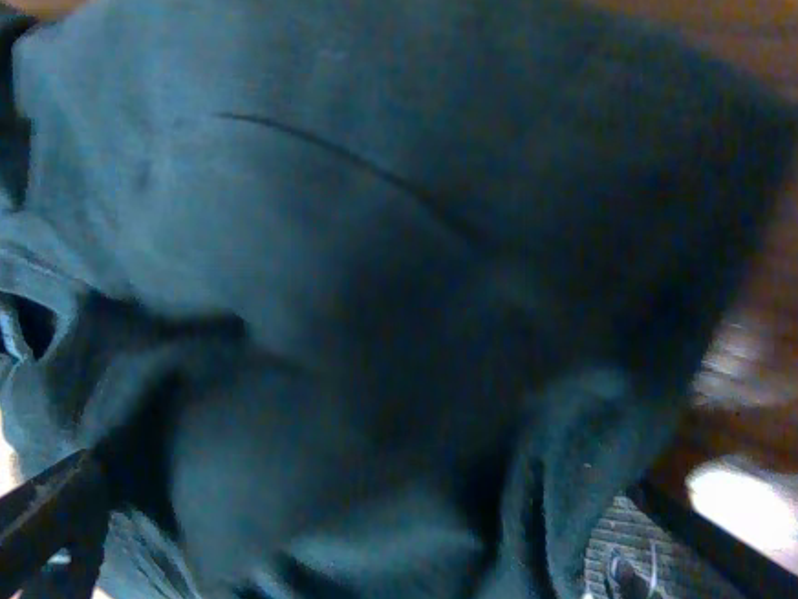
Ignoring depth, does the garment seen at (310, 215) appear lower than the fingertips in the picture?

no

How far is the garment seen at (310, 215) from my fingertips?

4.6 cm

